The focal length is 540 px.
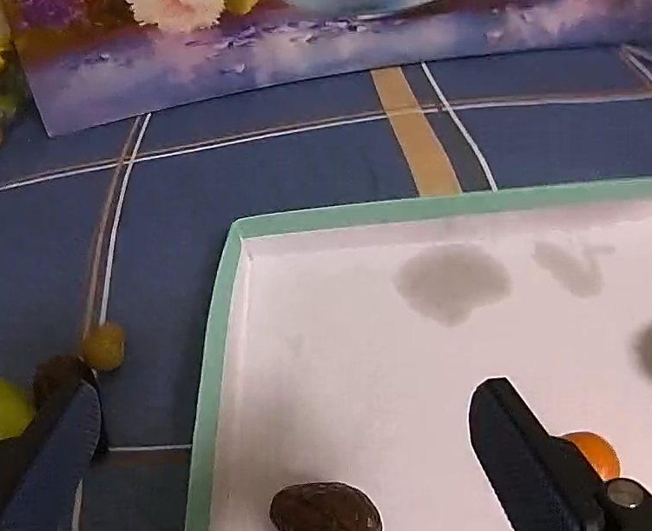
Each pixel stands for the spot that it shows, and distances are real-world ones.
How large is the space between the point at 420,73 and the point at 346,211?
194 millimetres

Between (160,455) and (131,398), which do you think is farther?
(131,398)

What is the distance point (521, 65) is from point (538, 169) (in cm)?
13.7

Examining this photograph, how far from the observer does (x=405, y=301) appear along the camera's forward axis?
26.5 centimetres

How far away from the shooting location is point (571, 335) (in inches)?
9.43

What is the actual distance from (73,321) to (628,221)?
0.328 metres

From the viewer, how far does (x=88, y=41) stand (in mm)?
375

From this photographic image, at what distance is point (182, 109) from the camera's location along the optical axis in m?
0.416

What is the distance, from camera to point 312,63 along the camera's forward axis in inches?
16.06

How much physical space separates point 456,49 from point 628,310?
26.6cm

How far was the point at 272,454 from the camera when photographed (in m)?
0.222

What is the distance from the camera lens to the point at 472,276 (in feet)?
0.882

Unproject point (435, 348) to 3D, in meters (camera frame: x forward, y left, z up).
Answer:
(0.246, -0.052, -0.039)

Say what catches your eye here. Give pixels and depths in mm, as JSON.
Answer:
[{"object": "tray", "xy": [214, 340], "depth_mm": 235}]

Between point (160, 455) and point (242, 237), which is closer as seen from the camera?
point (160, 455)

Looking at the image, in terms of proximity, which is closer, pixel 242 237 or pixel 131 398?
pixel 131 398

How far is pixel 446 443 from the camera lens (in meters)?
0.215

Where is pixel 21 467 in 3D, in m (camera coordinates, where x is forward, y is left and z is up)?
(0.074, 0.050, -0.034)
